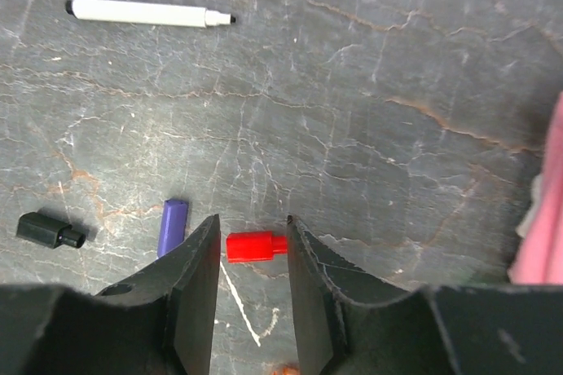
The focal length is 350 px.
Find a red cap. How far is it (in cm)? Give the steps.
Position in the image: (250, 246)
Edge pixels: (255, 233), (257, 260)
Apparent size = √((257 - 255)² + (260 - 233)²) = 27 px
True size ≈ 1.4 cm
Depth = focal length × true size / apparent size = 350 × 1.4 / 27 = 18.1 cm
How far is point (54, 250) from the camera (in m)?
0.200
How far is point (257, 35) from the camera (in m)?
0.175
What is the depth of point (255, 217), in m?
0.187
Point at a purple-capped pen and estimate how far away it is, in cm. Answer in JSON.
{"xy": [173, 222], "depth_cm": 18.3}
